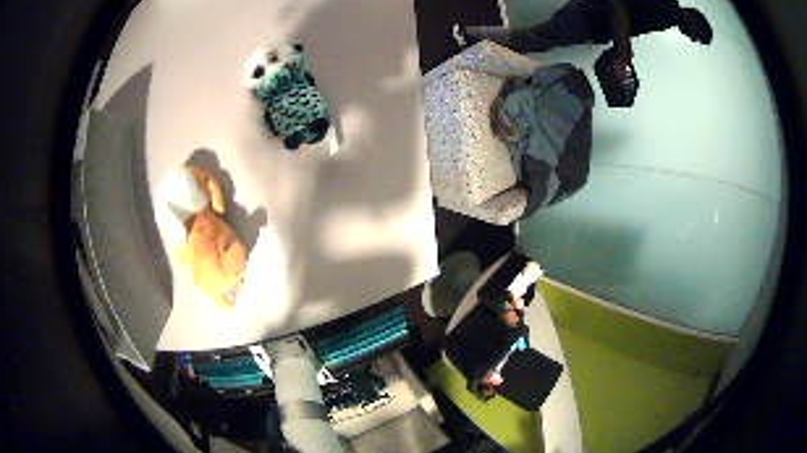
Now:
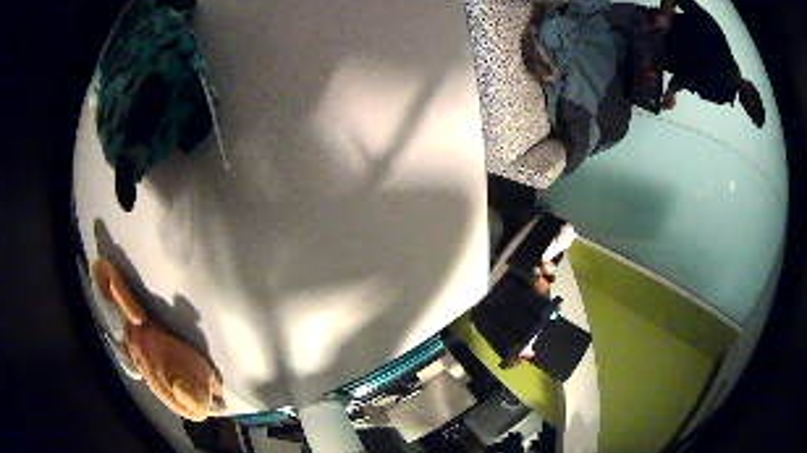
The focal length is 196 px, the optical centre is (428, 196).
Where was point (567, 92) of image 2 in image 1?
[529, 149]
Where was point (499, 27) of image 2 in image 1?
[470, 99]
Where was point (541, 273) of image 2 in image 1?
[511, 308]
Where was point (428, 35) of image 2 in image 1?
[405, 121]
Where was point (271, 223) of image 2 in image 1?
[333, 183]
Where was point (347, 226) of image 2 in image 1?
[362, 193]
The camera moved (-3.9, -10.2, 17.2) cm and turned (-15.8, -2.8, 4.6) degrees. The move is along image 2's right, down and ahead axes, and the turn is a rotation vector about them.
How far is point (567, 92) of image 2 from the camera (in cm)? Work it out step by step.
Same point in image 1: (529, 149)
Lens distortion: too large to triangulate
Estimated depth ≈ 69.5 cm
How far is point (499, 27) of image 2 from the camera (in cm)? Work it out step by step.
Same point in image 1: (470, 99)
Lens distortion: too large to triangulate
Estimated depth ≈ 49.0 cm
